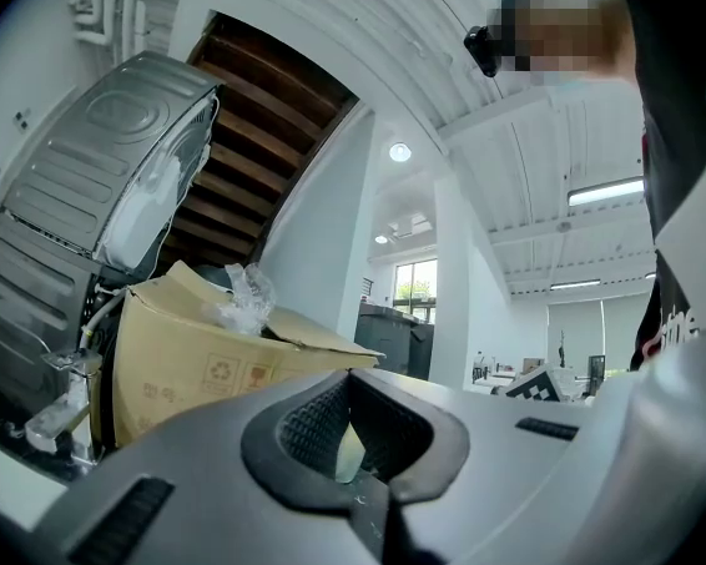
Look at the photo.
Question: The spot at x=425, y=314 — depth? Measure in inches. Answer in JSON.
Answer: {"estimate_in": 150.1}

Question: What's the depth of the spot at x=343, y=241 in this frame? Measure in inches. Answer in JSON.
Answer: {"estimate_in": 33.7}

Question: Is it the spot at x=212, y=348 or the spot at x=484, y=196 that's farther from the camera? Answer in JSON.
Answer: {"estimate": "spot at x=484, y=196"}

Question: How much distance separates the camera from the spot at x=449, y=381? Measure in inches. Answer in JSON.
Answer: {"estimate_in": 41.9}

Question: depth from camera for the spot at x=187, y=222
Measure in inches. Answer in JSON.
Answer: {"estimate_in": 56.5}

